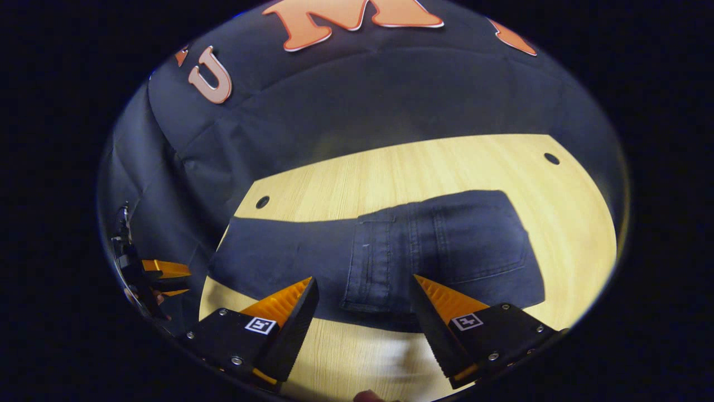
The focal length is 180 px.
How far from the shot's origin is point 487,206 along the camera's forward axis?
0.637 ft

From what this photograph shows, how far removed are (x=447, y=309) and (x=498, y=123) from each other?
515 mm

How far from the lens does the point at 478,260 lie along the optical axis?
15.3 cm

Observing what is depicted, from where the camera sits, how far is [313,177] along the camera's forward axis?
48.2cm

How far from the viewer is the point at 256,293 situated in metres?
0.258

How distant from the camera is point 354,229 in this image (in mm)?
289

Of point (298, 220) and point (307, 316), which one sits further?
point (298, 220)

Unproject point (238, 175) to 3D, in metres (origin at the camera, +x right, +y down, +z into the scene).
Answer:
(-0.515, -0.149, 0.640)

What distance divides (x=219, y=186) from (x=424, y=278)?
0.942m

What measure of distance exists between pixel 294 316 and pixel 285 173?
554mm

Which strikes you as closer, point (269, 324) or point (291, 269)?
point (269, 324)

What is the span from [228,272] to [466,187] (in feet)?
1.834

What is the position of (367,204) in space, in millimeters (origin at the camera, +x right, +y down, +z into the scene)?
(18, -2, 347)

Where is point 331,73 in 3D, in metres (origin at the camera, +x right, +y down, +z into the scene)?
(-0.060, -0.335, 0.298)

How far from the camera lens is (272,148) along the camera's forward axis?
0.517m

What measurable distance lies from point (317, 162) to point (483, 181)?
1.522ft

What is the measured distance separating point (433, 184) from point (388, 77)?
0.285m

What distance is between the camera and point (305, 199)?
1.389 ft

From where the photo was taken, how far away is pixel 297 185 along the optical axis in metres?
0.480

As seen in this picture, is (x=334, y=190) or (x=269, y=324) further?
(x=334, y=190)

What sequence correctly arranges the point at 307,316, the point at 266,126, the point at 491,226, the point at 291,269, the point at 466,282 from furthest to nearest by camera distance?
1. the point at 266,126
2. the point at 291,269
3. the point at 491,226
4. the point at 466,282
5. the point at 307,316

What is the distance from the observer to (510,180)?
0.262 metres

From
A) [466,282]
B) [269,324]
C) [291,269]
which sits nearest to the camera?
[269,324]
